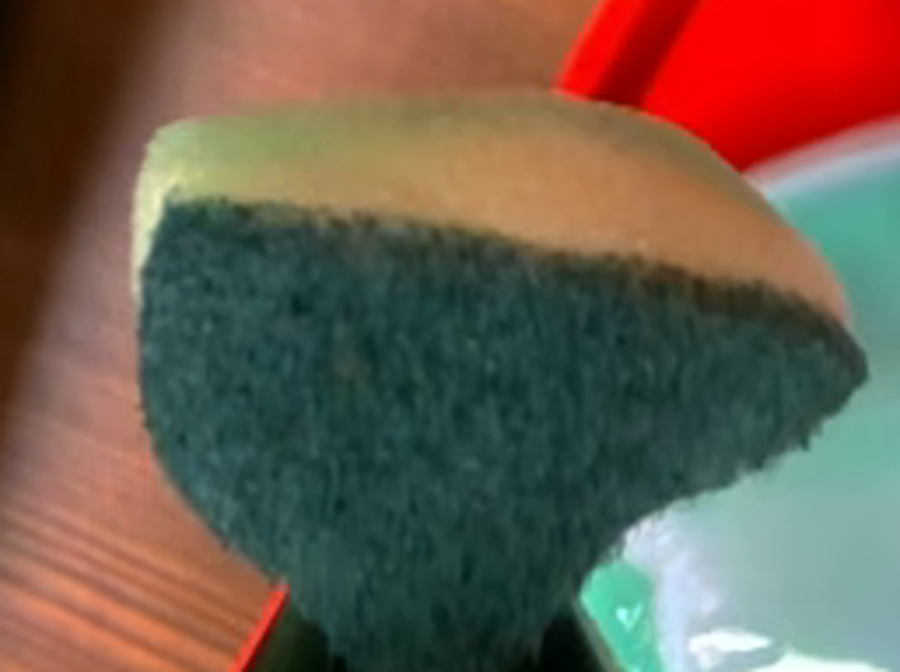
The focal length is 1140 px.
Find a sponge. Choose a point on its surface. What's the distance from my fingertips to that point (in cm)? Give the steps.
Where the fingertips would meet: pixel (423, 591), depth ≈ 9.5 cm
Sponge: pixel (495, 337), depth ≈ 6.6 cm
Forward = object depth - fingertip depth = 6.6 - 9.5 = -2.9 cm
Right of the fingertips ≈ 0.4 cm
Down from the fingertips ≈ -2.5 cm
Straight-line distance = √(forward² + right² + down²) = √((-2.9)² + 0.4² + (-2.5)²) = 3.8 cm
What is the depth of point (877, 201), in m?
0.166
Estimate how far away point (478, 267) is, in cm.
6.5
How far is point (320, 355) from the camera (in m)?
0.066
